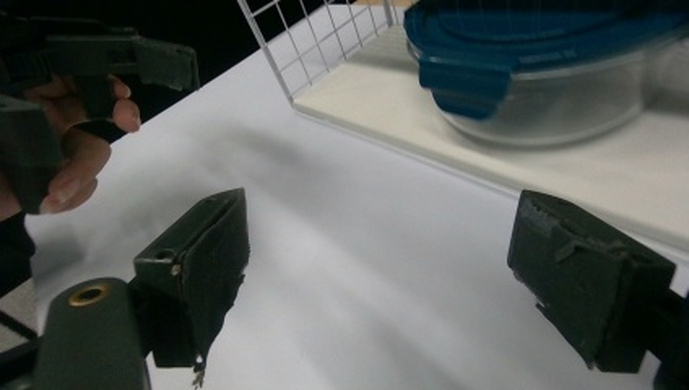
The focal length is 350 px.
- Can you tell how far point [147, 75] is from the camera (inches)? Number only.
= 8.3
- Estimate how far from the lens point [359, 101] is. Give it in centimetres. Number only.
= 30.8
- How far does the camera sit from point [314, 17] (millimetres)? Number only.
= 541
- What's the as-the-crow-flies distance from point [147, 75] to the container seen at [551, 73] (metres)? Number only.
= 0.219
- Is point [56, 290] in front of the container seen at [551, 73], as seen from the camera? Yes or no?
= No
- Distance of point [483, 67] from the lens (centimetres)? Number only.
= 16.3
